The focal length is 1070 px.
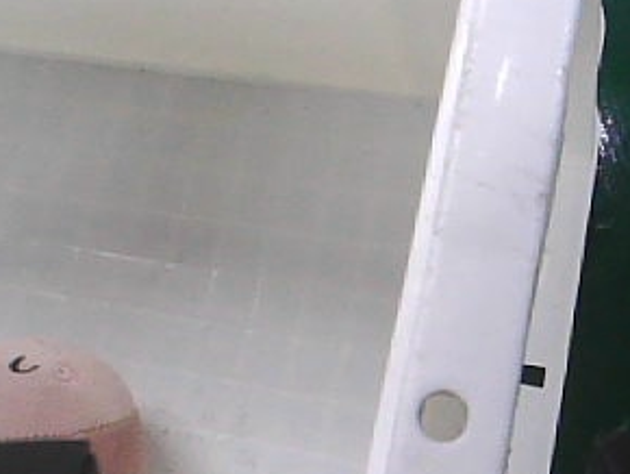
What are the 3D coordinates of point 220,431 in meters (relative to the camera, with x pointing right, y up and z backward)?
(-0.032, -0.067, -0.368)

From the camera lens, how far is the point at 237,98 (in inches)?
15.86

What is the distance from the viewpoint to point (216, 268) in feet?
1.265

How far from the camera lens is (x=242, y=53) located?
385 mm

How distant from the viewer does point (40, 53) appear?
16.72 inches

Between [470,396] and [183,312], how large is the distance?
0.835 feet

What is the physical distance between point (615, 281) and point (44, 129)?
221mm

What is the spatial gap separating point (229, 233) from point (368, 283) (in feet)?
0.181

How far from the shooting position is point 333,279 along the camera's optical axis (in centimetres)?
37.4

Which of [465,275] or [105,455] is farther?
[105,455]

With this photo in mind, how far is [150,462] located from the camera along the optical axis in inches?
14.52

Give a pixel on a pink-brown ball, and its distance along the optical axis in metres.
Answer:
(29, 403), 0.314 metres

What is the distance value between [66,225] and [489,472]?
0.294 m

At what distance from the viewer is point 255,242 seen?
0.385 m

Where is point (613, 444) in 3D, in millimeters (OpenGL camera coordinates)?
(31, -21, -110)

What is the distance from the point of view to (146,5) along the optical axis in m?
0.363
